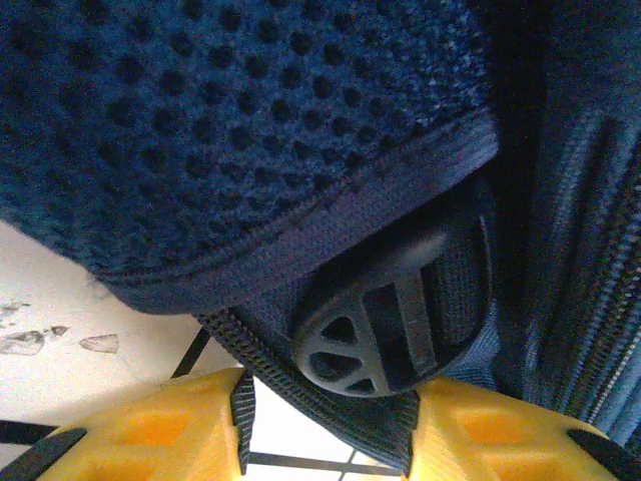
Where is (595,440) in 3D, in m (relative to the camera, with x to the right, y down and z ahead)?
(0.043, 0.031, 0.061)

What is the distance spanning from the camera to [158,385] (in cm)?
8.6

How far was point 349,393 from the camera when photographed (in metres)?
0.074

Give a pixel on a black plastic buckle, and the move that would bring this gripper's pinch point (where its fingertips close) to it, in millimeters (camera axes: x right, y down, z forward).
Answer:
(376, 326), offset (8, -20, -25)

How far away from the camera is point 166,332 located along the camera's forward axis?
0.277 ft

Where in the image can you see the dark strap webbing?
[321, 406]

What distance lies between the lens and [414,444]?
0.081 metres

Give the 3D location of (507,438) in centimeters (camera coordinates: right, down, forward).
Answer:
(3.4, 3.5, 7.0)

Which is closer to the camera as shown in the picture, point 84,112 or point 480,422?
point 84,112

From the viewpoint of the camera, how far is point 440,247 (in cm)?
6.1

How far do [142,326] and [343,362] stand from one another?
4.1cm

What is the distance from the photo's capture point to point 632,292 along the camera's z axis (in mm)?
61

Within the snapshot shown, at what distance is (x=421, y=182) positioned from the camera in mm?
58

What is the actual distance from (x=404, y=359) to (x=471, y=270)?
0.020 metres

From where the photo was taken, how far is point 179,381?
0.294 ft

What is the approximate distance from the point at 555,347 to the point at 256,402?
0.246 ft

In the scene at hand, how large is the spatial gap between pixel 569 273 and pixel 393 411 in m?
0.049

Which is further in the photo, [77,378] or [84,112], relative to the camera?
[77,378]
